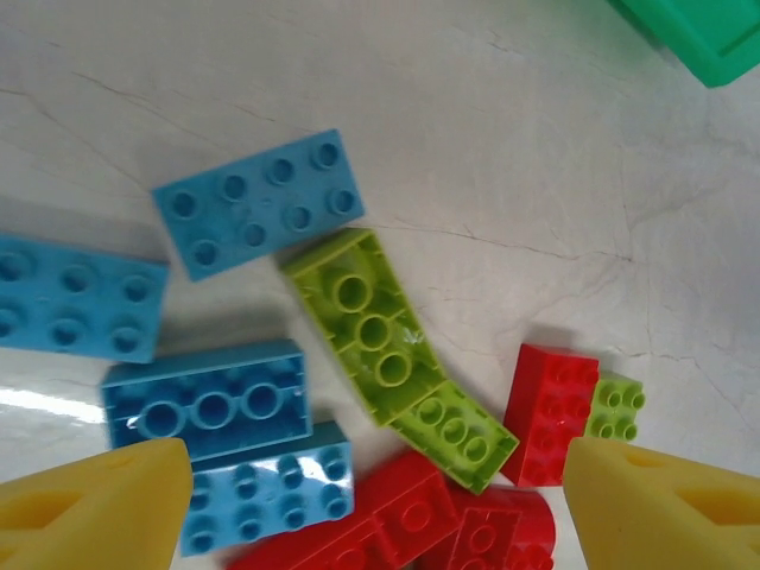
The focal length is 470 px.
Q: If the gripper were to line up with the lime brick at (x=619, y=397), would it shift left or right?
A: right
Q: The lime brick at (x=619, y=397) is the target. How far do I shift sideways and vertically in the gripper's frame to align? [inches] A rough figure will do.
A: right 5 inches / down 3 inches
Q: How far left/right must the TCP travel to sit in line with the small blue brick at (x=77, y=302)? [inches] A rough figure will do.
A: left 3 inches
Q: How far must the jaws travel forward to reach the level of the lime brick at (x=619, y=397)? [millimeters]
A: 107 millimeters
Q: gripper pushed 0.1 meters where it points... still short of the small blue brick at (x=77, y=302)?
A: no
